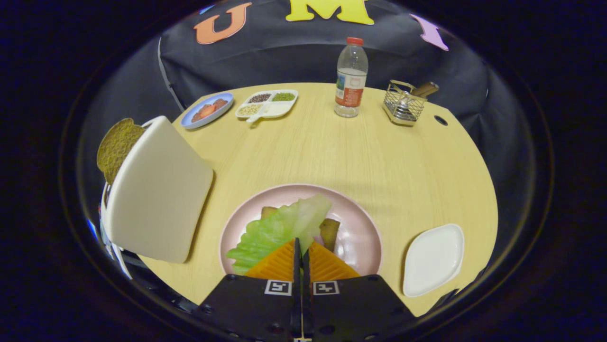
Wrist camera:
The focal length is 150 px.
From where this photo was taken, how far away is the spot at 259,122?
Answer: 342 millimeters.
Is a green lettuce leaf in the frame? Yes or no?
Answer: Yes.
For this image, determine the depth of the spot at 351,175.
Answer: 250 millimeters.
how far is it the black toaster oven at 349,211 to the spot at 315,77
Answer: Black toaster oven not found.
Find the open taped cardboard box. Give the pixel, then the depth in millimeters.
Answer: No open taped cardboard box in view.
